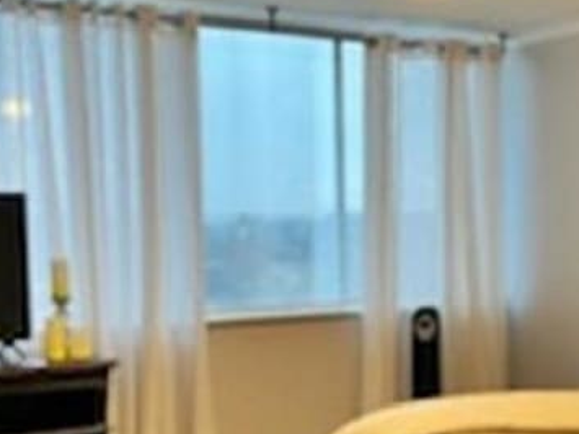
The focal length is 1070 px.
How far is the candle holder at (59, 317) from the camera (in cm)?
400.4
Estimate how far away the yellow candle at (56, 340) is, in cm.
394.1
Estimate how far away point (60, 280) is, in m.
4.031
